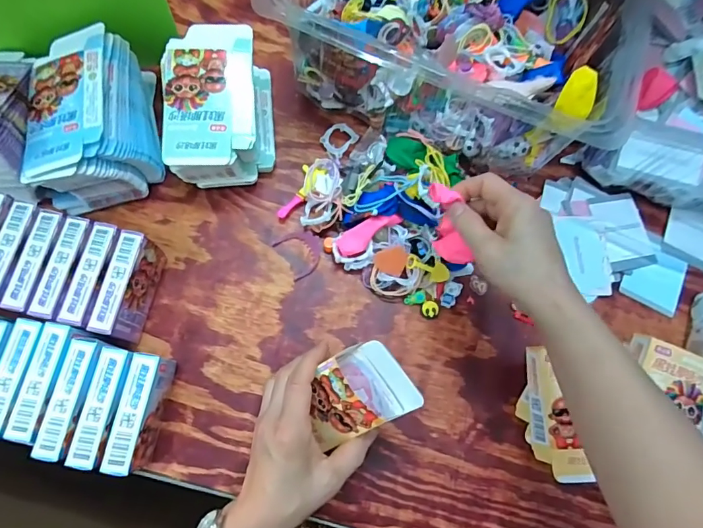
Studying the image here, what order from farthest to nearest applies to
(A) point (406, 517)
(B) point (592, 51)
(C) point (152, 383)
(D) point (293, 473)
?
1. (B) point (592, 51)
2. (A) point (406, 517)
3. (C) point (152, 383)
4. (D) point (293, 473)

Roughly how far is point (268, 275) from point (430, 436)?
0.227 metres

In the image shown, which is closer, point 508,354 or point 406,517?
point 406,517

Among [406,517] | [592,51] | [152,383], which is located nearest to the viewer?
[152,383]

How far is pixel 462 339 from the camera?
18.49 inches

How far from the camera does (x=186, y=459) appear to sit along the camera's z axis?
0.413m

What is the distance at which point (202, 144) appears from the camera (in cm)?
43.6

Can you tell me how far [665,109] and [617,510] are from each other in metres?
0.443

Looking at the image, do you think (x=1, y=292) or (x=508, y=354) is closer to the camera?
(x=1, y=292)

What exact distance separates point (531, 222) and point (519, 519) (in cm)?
27.9

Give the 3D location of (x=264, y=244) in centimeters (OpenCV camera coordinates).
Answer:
(-9.2, -2.1, 47.7)

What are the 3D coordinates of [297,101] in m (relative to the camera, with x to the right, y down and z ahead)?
(-0.064, -0.193, 0.536)

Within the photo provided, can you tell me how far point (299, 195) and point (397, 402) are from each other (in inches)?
9.70

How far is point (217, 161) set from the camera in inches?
17.26

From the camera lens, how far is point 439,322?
18.54 inches

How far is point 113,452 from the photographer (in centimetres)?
35.1

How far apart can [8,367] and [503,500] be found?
0.446 metres

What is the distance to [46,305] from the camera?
14.90 inches

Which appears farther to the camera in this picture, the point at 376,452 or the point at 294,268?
the point at 294,268

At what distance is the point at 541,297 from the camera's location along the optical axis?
334 mm

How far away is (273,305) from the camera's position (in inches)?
18.09

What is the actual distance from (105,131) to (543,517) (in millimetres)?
543

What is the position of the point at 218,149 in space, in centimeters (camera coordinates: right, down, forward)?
(-13.0, -11.2, 43.9)
